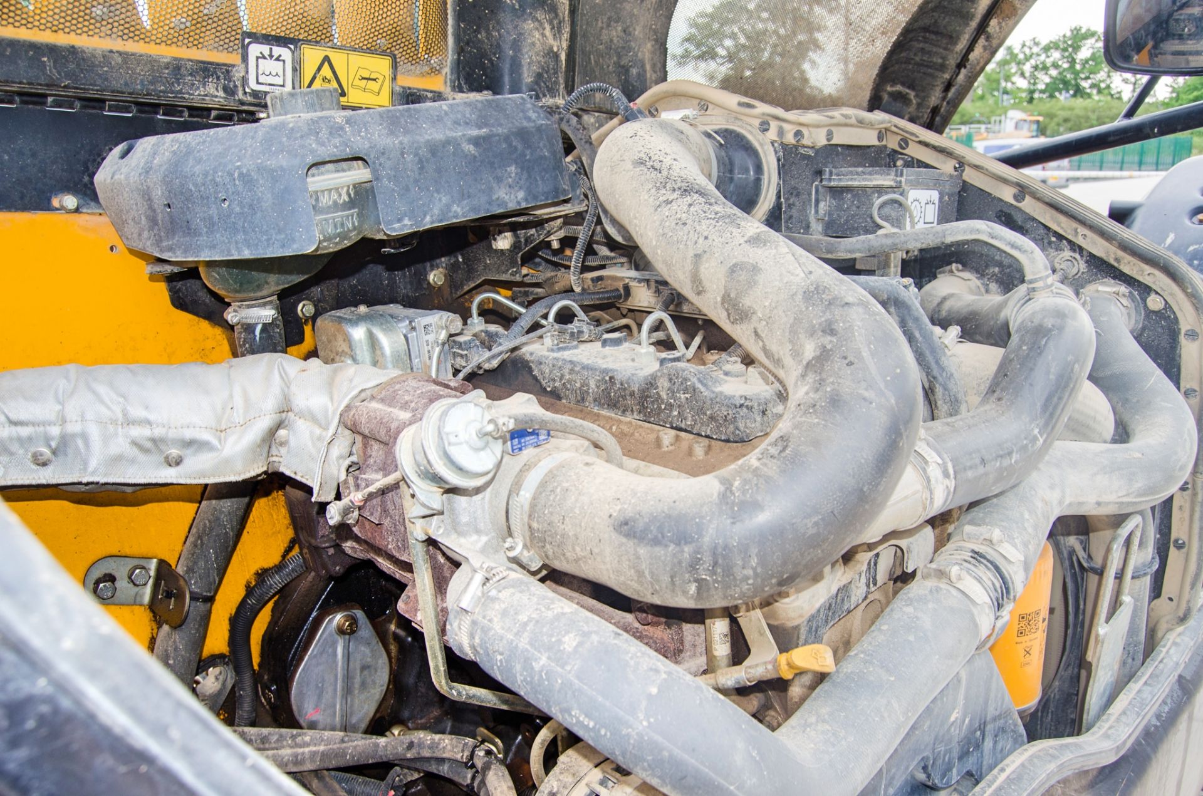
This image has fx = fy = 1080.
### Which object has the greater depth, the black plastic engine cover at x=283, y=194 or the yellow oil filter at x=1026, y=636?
The yellow oil filter is the more distant one.

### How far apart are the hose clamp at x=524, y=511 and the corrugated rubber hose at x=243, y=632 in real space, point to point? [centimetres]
The distance is about 44.7 centimetres.

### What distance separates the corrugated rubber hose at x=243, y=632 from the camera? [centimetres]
I'd say 106.0 centimetres.

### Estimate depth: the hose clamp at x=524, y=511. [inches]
Roughly 30.0 inches from the viewpoint.

